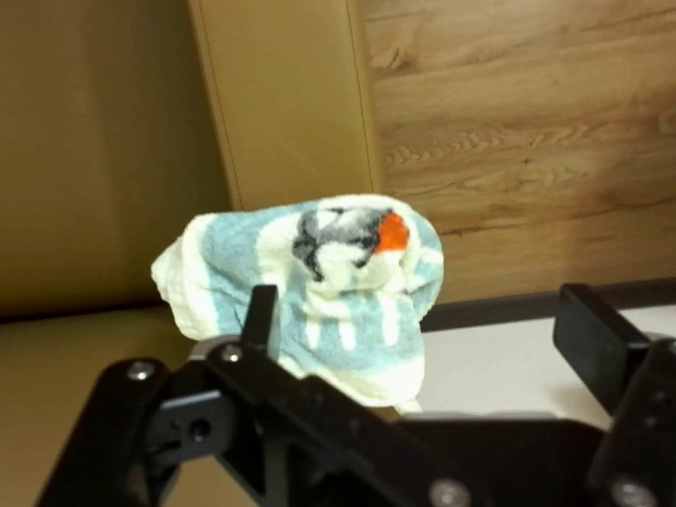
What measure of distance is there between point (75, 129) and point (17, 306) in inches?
10.97

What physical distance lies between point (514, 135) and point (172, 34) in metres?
0.688

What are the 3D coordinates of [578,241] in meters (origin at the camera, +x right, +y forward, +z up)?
(0.480, 1.044, 0.023)

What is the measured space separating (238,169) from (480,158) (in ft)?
2.500

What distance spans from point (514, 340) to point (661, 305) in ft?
0.971

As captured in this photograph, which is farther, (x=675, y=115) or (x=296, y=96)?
(x=675, y=115)

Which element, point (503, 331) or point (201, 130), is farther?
point (503, 331)

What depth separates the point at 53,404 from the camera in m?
0.467

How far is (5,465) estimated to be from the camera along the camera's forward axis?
1.307 feet

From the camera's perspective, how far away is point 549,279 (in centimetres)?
106.8

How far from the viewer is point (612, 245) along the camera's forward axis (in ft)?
3.424

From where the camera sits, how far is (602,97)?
0.969m

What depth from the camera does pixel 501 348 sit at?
926 millimetres

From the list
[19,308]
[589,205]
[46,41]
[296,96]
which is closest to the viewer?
[296,96]

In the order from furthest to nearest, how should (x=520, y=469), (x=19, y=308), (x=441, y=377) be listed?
1. (x=441, y=377)
2. (x=19, y=308)
3. (x=520, y=469)

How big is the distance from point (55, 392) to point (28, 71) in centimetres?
33.9

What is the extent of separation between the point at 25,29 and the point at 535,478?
63.7 cm

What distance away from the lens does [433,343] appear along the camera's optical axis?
97.0 centimetres

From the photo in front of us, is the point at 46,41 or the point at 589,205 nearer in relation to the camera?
the point at 46,41

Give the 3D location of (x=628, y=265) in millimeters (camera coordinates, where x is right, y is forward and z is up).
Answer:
(583, 1052, -23)

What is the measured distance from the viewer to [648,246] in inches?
40.92

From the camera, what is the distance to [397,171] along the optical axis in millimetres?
1021

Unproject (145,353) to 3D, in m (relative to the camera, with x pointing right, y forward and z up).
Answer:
(-0.201, 0.533, -0.105)
